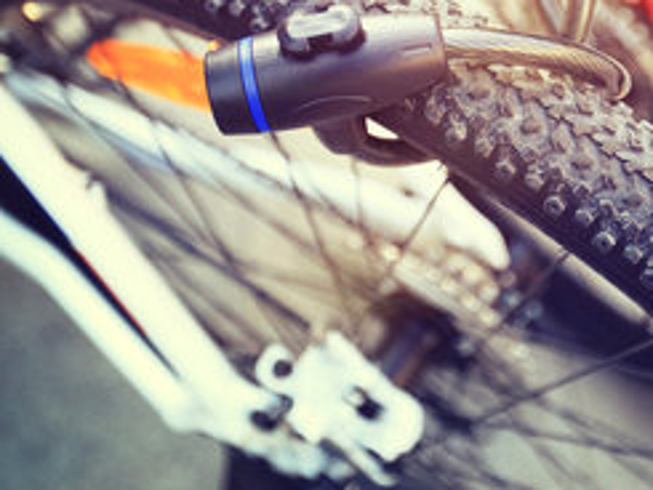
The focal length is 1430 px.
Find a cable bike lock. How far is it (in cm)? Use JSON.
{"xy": [366, 65], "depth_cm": 63.2}
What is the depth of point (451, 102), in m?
0.659
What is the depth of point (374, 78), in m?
0.633
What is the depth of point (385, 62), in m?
0.633
